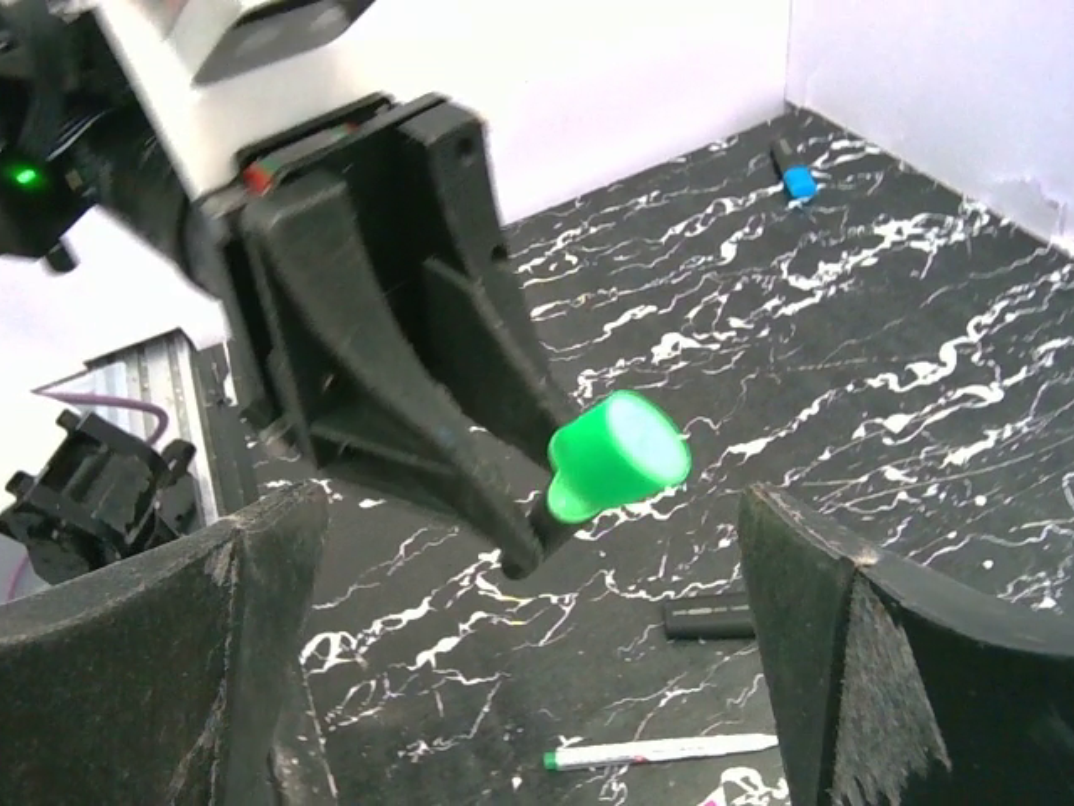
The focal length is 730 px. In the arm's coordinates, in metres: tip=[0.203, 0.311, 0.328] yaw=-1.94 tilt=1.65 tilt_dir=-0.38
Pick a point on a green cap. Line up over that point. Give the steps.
Green cap: pixel (616, 454)
Spot straight below the gripper: below the image
Error right in the image ≈ 0.018 m
Error up in the image ≈ 0.019 m
Image right, in the arm's axes = (cos(yaw), sin(yaw)) = (cos(-1.94), sin(-1.94)) = (-0.361, -0.933)
Image up, in the arm's axes = (-sin(yaw), cos(yaw)) = (0.933, -0.361)
Move = error right * image right + error up * image up = 0.018 * (-0.361, -0.933) + 0.019 * (0.933, -0.361) = (0.011, -0.024) m
New position = tip + move = (0.203, 0.311) + (0.011, -0.024) = (0.214, 0.287) m
Distance to move = sqrt(0.011^2 + (-0.024)^2) = 0.026 m
Lined up already (within 0.02 m)? 0.026 >= 0.02, so no
